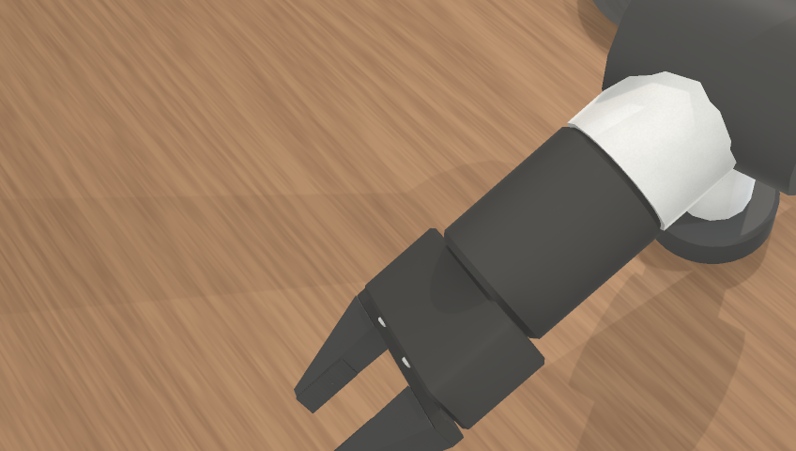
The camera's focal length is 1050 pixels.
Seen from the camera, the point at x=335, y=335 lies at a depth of forty-nine centimetres.
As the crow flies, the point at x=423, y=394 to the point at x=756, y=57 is eighteen centimetres.
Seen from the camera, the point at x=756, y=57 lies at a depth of forty-one centimetres.
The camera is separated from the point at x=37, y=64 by one hundred nine centimetres.
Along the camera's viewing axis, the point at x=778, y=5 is forty-one centimetres out.
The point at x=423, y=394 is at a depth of forty-two centimetres.
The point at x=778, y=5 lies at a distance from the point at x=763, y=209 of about forty-five centimetres.
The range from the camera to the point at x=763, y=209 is eighty-three centimetres.
